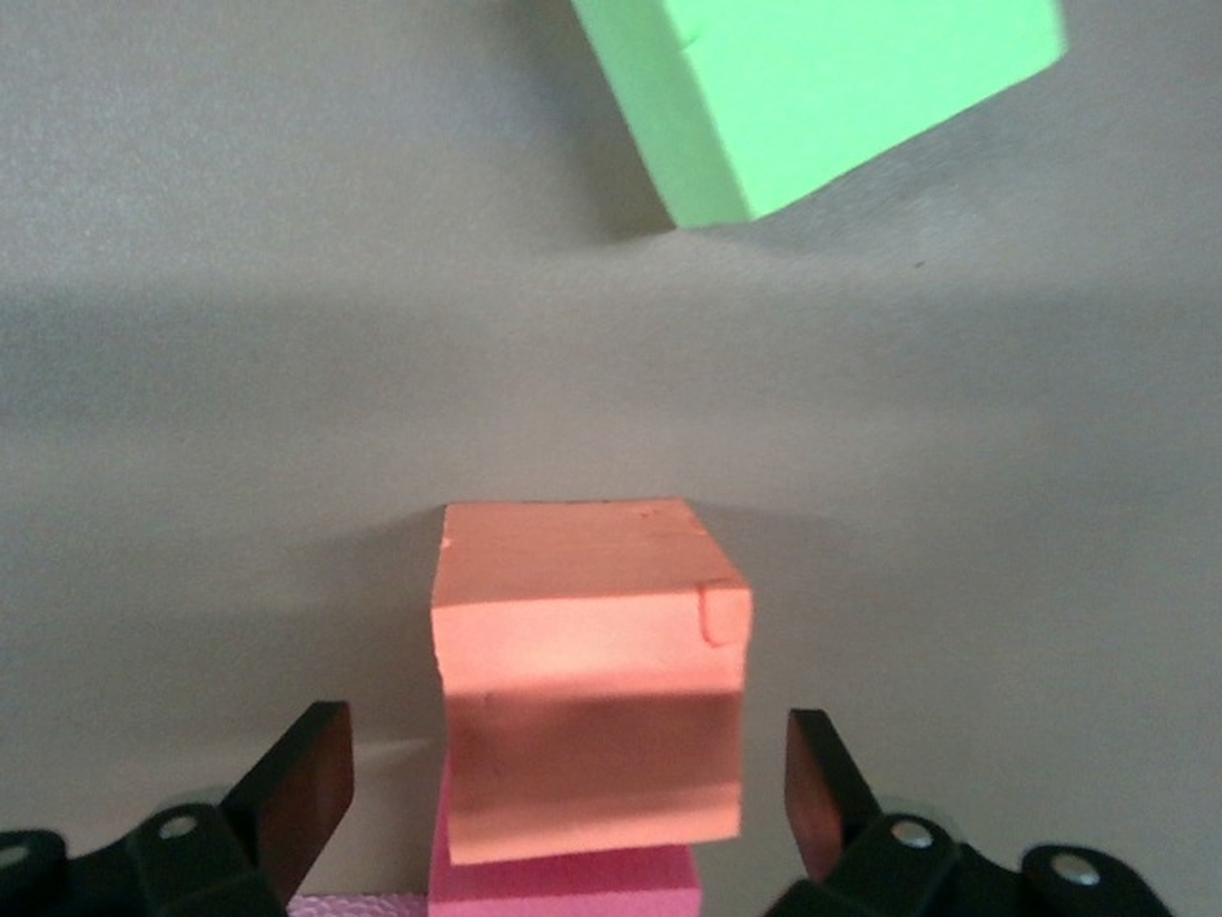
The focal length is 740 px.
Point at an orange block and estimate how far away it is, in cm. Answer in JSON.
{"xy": [592, 621], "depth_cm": 13.8}
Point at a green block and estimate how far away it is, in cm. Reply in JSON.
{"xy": [753, 100], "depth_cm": 11.8}
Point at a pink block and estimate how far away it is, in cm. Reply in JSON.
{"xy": [646, 879], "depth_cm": 16.4}
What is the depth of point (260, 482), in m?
0.181
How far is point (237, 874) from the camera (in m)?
0.089
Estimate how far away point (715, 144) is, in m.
0.123
